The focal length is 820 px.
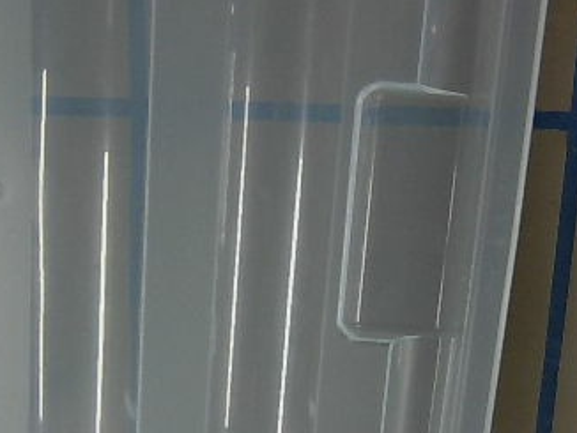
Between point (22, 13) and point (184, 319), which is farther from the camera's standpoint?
point (184, 319)

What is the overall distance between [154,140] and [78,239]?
6.9cm

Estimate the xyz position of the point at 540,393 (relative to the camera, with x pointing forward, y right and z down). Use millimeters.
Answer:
(486, 151, 106)

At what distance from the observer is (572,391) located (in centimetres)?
48.7

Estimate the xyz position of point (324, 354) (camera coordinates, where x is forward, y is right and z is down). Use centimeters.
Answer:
(47.4, 2.1, 8.0)

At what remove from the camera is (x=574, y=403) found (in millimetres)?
489

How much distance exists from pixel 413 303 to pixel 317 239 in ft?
0.221

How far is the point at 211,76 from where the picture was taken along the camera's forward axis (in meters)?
0.445

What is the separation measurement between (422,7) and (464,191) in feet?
0.337

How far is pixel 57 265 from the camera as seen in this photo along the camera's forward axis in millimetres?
456

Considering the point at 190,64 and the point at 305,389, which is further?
the point at 305,389

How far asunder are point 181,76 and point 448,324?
20.5cm

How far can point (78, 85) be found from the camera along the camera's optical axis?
441 millimetres

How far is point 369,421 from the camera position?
483 mm

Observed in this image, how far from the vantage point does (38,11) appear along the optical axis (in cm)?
43.4

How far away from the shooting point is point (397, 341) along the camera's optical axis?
47.5 cm

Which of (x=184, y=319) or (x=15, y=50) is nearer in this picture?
(x=15, y=50)

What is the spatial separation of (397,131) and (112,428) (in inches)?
9.28

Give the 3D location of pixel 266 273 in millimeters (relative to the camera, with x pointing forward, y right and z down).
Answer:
(464, -13, 32)

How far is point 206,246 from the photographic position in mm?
459

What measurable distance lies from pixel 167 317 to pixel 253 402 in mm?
72
